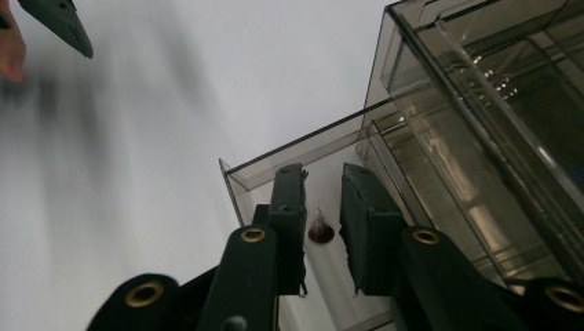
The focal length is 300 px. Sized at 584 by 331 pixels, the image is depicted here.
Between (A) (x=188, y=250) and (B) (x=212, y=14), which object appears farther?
(B) (x=212, y=14)

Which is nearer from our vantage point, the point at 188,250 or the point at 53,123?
the point at 188,250

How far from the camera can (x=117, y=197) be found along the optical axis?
7.62 inches

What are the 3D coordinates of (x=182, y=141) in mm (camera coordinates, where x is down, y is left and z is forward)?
(-16, 74, 203)

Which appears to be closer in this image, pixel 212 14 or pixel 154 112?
pixel 154 112

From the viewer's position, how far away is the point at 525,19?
0.360 ft

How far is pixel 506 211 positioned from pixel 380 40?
0.06 metres

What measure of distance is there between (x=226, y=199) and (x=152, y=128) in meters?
0.08

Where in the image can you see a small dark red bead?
(320, 232)

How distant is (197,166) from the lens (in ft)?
0.64

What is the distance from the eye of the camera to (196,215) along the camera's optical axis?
18.3 cm

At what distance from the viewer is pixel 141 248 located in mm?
179

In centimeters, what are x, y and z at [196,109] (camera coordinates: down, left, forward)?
(-3.9, 6.7, 21.1)

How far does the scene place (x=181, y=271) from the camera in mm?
172

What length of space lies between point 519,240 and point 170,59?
0.784 ft

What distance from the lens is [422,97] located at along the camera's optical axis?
0.302ft

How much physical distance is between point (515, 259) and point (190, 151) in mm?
178

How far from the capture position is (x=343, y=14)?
0.23 metres
